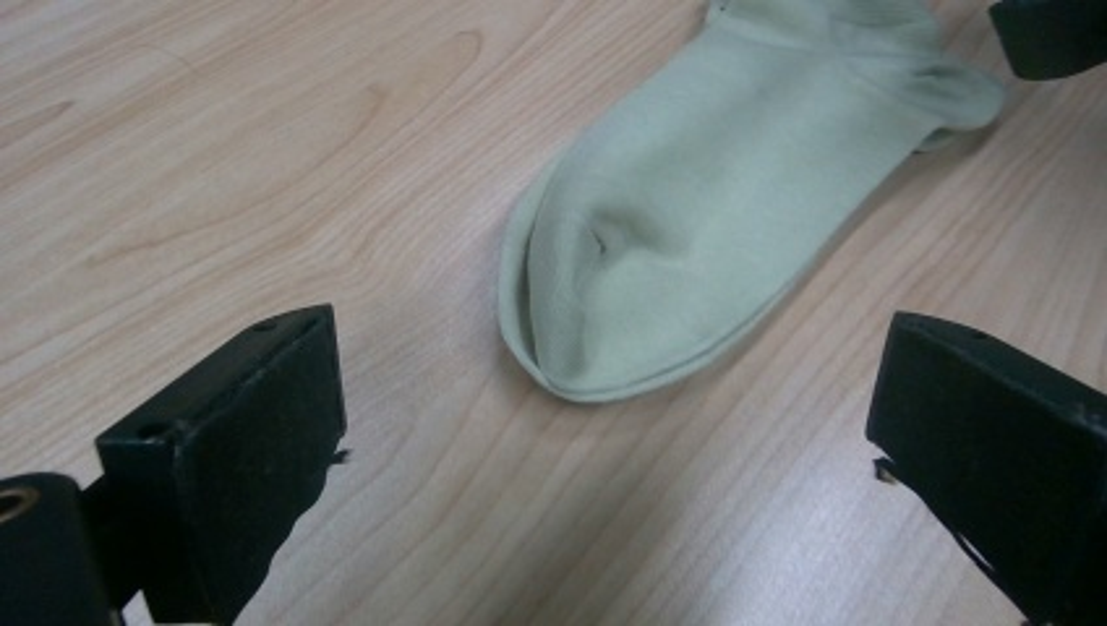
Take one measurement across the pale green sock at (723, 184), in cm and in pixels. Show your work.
Physical size ≈ 7.5 cm
Edges: (640, 88), (801, 273)
Apparent size = sqrt((801 - 640)^2 + (273 - 88)^2) = 245 px
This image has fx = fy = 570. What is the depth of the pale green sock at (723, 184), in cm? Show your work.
Distance = focal length * physical size / apparent size = 570 * 7.5 / 245 = 17.4 cm
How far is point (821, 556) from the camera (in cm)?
13.4
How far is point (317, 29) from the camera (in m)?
0.201
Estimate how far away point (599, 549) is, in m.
0.131
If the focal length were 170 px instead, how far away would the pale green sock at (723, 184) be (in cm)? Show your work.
Distance = focal length * physical size / apparent size = 170 * 7.5 / 245 = 5.2 cm
